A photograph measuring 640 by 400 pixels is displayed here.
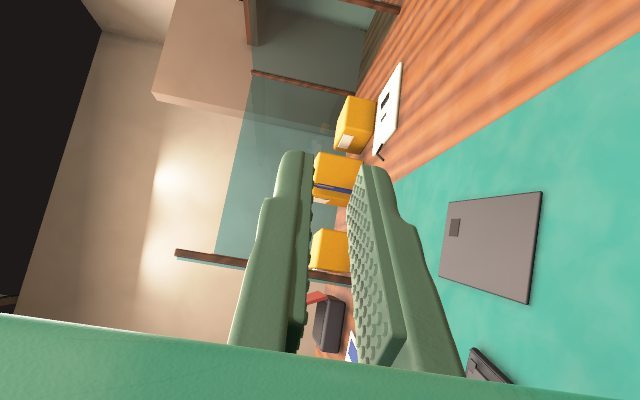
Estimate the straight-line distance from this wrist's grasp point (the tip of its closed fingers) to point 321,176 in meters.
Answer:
0.90

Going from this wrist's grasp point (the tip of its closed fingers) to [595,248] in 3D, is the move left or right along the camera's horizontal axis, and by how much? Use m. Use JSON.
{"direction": "right", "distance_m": 0.187}

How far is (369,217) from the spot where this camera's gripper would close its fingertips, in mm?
49

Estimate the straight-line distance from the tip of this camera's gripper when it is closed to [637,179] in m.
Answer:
0.22

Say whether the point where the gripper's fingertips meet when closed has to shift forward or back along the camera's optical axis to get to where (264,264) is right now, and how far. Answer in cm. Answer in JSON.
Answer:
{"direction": "back", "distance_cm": 6.9}

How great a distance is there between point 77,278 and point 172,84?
1473 mm

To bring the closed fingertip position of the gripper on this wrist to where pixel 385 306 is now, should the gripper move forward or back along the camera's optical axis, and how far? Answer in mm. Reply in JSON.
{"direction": "back", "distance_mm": 70}

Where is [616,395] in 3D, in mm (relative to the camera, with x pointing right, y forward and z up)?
(179, 218, -118)

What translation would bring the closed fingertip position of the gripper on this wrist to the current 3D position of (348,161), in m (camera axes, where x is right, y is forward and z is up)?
(0.079, 0.908, 0.098)

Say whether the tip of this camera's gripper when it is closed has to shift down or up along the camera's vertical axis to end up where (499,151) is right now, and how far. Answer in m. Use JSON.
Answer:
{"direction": "up", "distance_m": 0.037}

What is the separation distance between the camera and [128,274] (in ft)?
7.49

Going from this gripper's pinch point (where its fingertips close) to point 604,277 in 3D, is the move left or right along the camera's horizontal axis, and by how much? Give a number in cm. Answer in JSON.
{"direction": "right", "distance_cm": 18.5}

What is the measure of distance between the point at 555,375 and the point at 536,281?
2.78 inches

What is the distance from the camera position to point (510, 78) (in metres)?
0.40

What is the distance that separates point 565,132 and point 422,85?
422 mm

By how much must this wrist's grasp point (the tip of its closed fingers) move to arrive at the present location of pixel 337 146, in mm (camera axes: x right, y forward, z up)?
(50, 961, 149)

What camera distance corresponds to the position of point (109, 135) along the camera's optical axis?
2.41m

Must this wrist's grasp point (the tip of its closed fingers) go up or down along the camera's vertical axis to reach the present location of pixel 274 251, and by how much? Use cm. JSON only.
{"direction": "down", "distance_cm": 2.6}

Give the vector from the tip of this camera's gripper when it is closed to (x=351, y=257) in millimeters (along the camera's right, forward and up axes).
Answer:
(6, -34, -33)

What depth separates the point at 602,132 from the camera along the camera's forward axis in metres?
0.26
